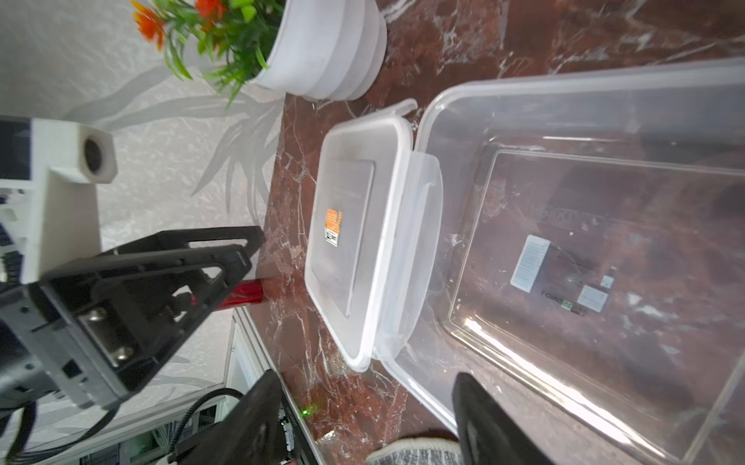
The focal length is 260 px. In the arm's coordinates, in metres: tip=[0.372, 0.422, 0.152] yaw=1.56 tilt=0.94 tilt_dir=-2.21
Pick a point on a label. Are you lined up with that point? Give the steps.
Label: at (536, 244)
Where the gripper would land if lowered straight down: (509, 315)
Gap right in the image ≈ 0.017 m
Gap up in the image ≈ 0.048 m
Image right, in the arm's axes = (cos(yaw), sin(yaw)) = (cos(1.56), sin(1.56)) = (0.011, 1.000)
Image up, in the arm's axes = (-sin(yaw), cos(yaw)) = (-1.000, 0.011)
Move = gap right × image right + gap up × image up = 0.017 × (0.011, 1.000) + 0.048 × (-1.000, 0.011) = (-0.048, 0.018) m
Target = tip + move = (0.372, 0.422) + (-0.048, 0.018) = (0.324, 0.440) m
Length of the move = √((-0.048)² + 0.018²) = 0.051 m
Lined up (within 0.02 m)? 0.051 ≥ 0.02, so no
